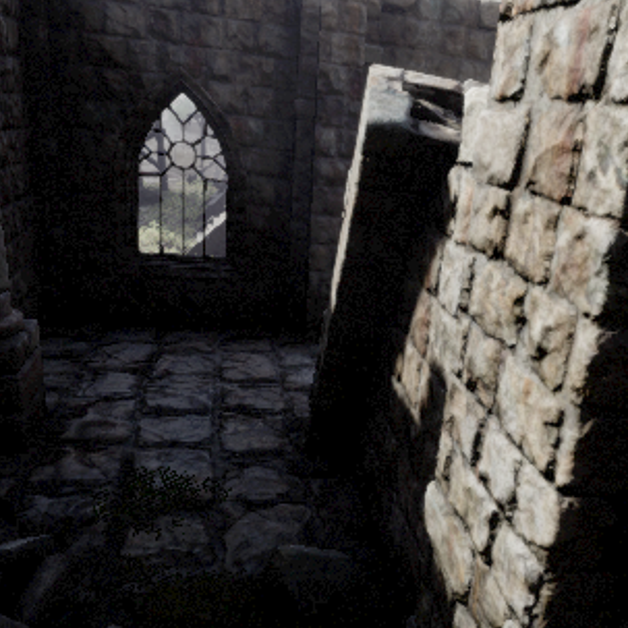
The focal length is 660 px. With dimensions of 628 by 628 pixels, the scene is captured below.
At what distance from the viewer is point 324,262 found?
38.4ft

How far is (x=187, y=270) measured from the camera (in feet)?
40.4

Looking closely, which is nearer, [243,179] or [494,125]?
[494,125]

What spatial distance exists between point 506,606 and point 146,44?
1070 centimetres

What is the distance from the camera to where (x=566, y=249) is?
2283 millimetres

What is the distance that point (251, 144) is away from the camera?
38.8 ft

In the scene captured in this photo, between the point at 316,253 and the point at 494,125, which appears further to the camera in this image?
the point at 316,253

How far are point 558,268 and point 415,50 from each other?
10.3m

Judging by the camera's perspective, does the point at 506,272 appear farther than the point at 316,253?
No

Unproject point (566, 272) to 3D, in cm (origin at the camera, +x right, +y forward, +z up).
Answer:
(91, 228, 15)

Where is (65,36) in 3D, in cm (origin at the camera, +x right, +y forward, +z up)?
(-361, 1114, 412)

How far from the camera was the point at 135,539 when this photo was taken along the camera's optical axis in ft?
20.6

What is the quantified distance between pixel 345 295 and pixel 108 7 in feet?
24.6

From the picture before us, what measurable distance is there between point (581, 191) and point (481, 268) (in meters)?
0.89

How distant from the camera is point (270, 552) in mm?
6132

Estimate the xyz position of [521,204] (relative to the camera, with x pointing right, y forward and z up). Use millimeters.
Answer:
(864, 2674, 446)

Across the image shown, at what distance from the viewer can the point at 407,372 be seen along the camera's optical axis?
542 cm

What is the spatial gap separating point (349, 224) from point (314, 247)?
20.3 ft

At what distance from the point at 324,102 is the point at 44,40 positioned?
4153 mm

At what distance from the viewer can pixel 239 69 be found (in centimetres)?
1149

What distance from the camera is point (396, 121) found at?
4747mm
